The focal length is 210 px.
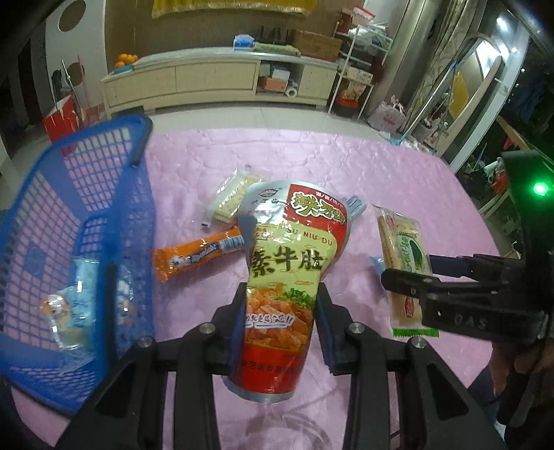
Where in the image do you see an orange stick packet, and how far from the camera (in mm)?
[197,256], 202 mm

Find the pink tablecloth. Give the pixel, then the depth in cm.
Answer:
[346,163], 37.6 cm

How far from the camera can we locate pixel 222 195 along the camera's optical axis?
26.6 centimetres

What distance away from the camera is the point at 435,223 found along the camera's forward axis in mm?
342

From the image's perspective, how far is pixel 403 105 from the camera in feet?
4.587

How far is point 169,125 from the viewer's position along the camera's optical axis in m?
1.038

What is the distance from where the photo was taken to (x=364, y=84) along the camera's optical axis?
4.051ft

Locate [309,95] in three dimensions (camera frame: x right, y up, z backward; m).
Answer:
(0.222, 1.023, -1.335)

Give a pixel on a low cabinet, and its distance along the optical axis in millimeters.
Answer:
[215,76], 1050 millimeters

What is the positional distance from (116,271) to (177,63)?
1433 mm

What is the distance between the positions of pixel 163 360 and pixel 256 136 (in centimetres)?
38.2

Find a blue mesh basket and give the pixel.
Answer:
(104, 166)

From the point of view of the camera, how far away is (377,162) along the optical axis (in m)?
0.403

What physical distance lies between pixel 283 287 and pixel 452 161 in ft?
6.519

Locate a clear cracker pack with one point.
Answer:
[232, 197]

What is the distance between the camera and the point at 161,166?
0.956 feet

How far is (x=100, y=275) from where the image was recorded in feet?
0.263

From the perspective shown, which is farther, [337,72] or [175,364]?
[337,72]

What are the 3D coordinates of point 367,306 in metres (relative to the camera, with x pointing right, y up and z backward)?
(0.105, -0.089, -0.229)

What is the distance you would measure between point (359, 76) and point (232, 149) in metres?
1.458

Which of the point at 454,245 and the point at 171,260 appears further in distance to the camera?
the point at 454,245

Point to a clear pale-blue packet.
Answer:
(69,305)

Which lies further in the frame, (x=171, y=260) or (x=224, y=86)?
(x=224, y=86)
